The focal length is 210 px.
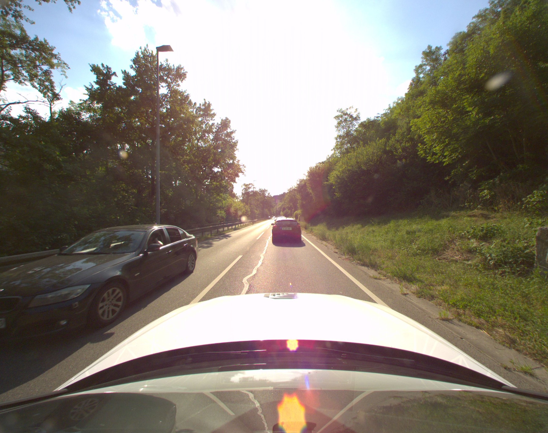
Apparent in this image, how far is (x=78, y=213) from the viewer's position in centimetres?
1092

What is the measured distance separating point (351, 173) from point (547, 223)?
573 inches

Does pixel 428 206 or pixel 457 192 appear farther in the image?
pixel 428 206

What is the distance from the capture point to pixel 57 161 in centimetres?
892

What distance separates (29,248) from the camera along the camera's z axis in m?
8.22

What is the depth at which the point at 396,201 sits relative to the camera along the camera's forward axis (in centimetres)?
1290

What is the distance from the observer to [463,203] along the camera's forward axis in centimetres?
808

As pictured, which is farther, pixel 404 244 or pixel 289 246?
pixel 289 246

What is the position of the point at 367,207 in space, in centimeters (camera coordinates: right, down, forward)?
(732, -59, 1667)

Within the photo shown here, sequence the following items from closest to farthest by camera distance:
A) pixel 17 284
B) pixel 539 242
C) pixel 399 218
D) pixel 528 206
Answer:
pixel 539 242
pixel 17 284
pixel 528 206
pixel 399 218

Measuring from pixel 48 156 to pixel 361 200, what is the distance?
1885 centimetres

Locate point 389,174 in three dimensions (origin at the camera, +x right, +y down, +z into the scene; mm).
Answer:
(7720, -2740, 14109)

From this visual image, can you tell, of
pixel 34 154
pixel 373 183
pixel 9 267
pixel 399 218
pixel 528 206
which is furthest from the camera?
pixel 373 183

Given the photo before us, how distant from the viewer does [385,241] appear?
342 inches

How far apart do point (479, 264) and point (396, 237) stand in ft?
12.0

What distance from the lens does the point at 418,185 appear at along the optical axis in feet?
39.2

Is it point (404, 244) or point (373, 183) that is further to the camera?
point (373, 183)

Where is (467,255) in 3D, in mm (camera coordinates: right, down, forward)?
(4791, 1009, 5179)

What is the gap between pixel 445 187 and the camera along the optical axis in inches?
452

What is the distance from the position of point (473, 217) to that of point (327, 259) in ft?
18.3

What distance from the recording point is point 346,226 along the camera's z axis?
614 inches

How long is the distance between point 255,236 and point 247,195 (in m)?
62.6

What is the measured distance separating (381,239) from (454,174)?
14.5ft
